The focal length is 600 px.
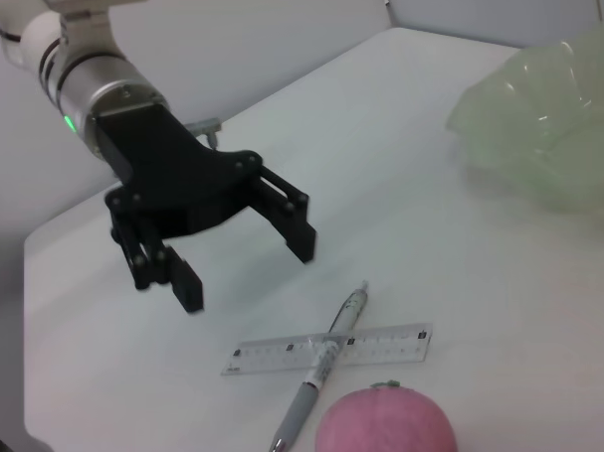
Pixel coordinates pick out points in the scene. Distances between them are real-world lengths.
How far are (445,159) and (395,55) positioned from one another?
0.31 metres

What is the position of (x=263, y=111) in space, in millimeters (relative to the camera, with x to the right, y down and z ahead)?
(-53, -157, 828)

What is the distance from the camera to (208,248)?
0.58 meters

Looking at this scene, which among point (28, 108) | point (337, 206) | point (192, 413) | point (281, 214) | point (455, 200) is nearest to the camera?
point (281, 214)

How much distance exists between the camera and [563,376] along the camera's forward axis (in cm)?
32.2

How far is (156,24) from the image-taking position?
795 millimetres

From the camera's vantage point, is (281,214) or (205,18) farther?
(205,18)

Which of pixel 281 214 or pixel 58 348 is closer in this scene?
pixel 281 214

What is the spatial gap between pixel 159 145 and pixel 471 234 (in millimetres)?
234

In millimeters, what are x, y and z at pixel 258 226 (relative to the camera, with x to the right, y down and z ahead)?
(-42, 1, 580)

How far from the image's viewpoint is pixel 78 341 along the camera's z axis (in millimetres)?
544

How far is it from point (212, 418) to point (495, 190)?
0.27m

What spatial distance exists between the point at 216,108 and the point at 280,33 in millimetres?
139

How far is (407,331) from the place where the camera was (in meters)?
0.39

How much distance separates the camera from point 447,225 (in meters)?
0.47

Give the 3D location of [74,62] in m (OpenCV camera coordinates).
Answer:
(-0.147, -0.106, 0.396)

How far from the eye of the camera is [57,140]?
79.5cm

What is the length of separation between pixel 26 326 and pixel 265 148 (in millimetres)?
321

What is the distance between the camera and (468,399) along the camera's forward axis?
0.33 metres

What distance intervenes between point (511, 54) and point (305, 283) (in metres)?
0.38

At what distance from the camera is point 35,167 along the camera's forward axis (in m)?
0.79

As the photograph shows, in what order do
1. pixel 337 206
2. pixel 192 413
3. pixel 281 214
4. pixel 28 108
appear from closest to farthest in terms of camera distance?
1. pixel 281 214
2. pixel 192 413
3. pixel 337 206
4. pixel 28 108
